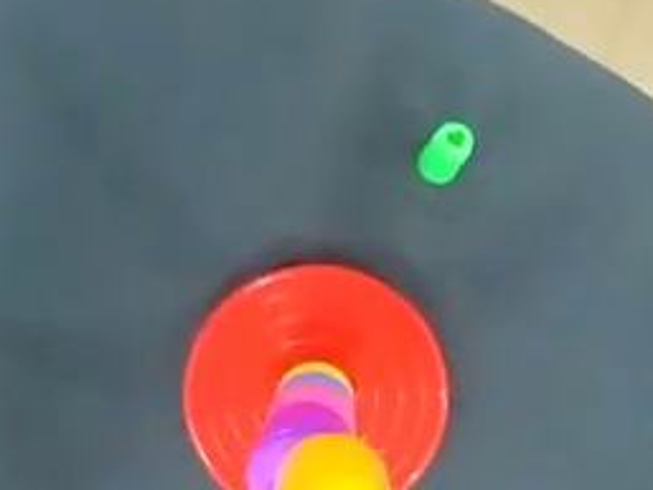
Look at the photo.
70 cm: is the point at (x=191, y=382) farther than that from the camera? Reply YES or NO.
NO.
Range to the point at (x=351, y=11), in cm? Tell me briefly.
The point at (x=351, y=11) is at a depth of 38.6 cm.
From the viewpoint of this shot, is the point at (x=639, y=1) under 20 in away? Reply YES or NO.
NO.
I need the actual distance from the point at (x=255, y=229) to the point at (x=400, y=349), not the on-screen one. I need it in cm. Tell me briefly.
The real-world distance between the point at (x=255, y=229) and the point at (x=400, y=349) is approximately 12.4 cm.
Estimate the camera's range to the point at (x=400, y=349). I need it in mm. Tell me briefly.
Measured from the camera, the point at (x=400, y=349) is 325 mm away.
